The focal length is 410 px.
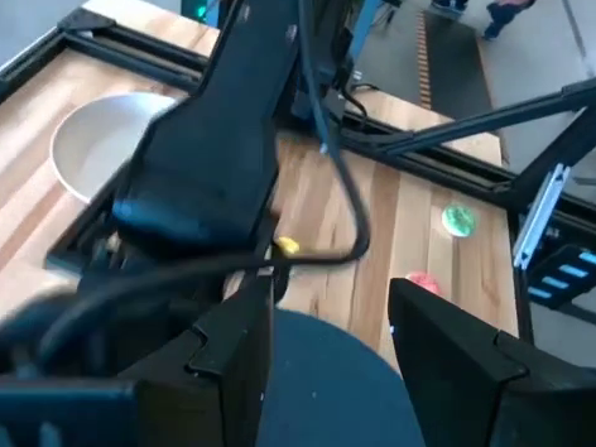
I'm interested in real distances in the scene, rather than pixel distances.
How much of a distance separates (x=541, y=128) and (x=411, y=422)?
5.898 feet

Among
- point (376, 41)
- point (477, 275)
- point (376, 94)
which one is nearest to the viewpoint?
point (477, 275)

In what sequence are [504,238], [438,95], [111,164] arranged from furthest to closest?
[438,95] > [504,238] > [111,164]

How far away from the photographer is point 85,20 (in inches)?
25.75

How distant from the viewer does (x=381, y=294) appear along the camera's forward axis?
513 mm

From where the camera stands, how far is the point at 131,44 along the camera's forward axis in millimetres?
658

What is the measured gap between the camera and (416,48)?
9.284ft

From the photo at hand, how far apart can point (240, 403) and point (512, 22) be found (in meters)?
4.360

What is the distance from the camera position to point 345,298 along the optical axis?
1.626ft

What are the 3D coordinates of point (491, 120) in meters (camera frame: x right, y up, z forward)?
(0.265, 0.141, 0.554)

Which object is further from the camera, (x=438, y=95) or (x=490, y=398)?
(x=438, y=95)

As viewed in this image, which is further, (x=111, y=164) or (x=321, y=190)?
(x=321, y=190)

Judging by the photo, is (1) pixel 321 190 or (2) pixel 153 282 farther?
(1) pixel 321 190

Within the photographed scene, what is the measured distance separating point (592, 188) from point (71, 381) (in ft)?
10.403

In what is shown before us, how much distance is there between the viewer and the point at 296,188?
58.1 cm

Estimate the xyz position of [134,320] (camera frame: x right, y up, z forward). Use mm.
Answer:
(-62, -36, 154)

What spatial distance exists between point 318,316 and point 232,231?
0.305 meters

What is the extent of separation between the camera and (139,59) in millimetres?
634

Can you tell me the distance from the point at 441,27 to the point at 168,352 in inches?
142.73

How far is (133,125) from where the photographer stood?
56.5cm

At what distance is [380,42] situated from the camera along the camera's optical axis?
2.755 meters

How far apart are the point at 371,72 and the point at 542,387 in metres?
2.648

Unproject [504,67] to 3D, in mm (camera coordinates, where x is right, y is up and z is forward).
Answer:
(1525, 1151, 2989)
